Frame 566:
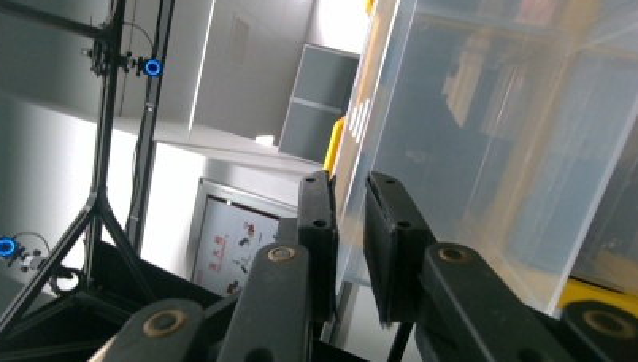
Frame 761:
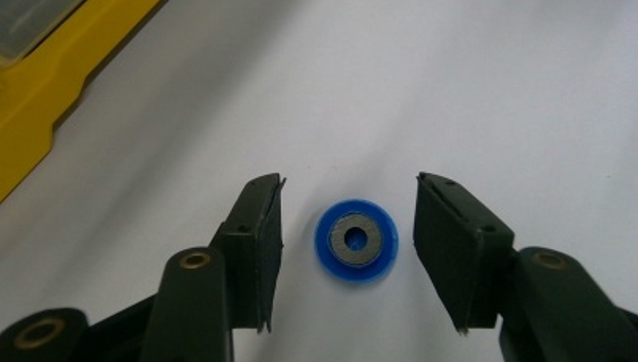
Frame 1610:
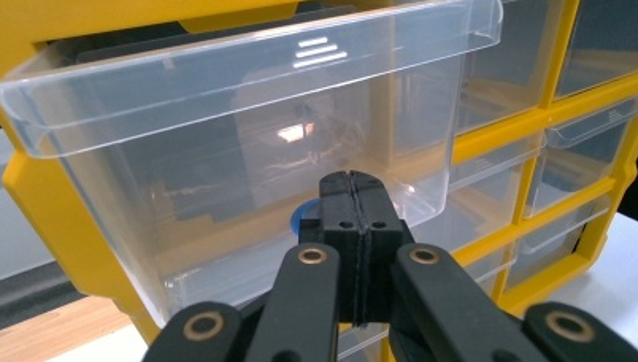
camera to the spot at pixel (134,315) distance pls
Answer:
0.12 m.
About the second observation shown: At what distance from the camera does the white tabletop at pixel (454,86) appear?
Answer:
0.15 m.
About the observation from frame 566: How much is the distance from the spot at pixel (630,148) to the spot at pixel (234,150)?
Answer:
1.87 m.
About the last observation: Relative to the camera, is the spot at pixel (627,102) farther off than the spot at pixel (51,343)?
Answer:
No.
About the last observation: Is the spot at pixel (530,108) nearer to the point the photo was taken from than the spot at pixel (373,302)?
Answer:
No.
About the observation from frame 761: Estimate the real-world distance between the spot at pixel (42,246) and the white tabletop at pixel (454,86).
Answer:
0.18 m.
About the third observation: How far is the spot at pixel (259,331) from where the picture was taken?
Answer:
0.05 m.
